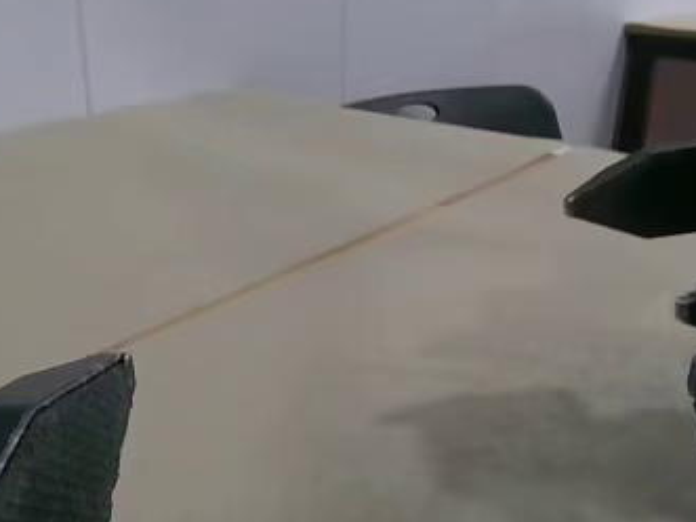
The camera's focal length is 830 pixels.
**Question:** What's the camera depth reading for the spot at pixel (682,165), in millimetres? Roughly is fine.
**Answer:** The spot at pixel (682,165) lies at roughly 247 mm from the camera.

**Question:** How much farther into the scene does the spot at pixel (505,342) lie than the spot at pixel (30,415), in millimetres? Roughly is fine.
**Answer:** Depth-wise, the spot at pixel (505,342) exceeds the spot at pixel (30,415) by 301 mm.

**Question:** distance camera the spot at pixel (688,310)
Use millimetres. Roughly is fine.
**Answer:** The distance from the camera to the spot at pixel (688,310) is 189 mm.

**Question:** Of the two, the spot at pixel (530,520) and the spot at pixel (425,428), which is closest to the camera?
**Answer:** From the camera's viewpoint, the closer of the spot at pixel (530,520) and the spot at pixel (425,428) is the spot at pixel (530,520).

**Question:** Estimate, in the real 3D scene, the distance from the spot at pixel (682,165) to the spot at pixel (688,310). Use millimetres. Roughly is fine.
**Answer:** The real-world distance between the spot at pixel (682,165) and the spot at pixel (688,310) is approximately 74 mm.

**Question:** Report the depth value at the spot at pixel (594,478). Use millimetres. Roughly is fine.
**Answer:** The depth of the spot at pixel (594,478) is 275 mm.

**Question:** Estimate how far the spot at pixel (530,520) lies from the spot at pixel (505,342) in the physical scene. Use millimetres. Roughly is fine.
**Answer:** The direct distance between the spot at pixel (505,342) and the spot at pixel (530,520) works out to 128 mm.

